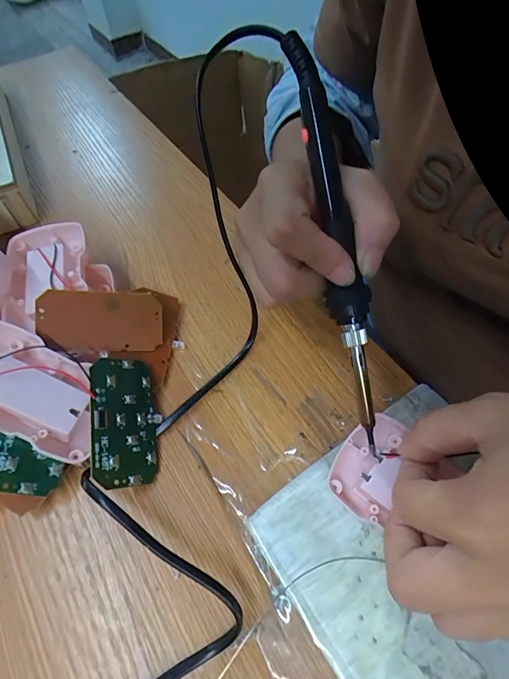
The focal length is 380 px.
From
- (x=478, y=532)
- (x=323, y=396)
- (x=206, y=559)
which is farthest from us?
(x=323, y=396)

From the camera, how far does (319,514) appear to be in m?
0.203

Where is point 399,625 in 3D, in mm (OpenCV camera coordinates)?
(68, 134, 177)

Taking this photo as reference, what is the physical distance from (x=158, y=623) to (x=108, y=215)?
1.036ft

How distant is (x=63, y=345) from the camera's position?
0.769 ft

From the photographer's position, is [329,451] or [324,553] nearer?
[324,553]

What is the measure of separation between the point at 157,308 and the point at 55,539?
14.6 cm

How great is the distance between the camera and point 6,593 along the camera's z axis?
0.196 meters

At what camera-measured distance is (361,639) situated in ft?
0.573

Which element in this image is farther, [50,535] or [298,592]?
[50,535]

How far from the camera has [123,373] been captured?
232 mm

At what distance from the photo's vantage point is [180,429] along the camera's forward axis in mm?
239

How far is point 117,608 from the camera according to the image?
0.190 metres

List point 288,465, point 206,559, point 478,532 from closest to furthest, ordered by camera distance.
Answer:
point 478,532 < point 206,559 < point 288,465

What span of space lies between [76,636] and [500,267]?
282 mm

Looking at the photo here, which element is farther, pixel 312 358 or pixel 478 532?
pixel 312 358

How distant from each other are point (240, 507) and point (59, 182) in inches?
13.53

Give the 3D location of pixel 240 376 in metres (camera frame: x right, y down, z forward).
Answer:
(-0.010, 0.025, 0.255)

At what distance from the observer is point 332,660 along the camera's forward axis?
171mm

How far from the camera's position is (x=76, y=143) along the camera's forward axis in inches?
15.92

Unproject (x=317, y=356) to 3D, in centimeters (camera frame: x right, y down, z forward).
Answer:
(4.4, 1.2, 26.2)

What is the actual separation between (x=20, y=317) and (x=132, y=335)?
7.4 centimetres

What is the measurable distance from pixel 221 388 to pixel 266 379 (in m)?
0.031
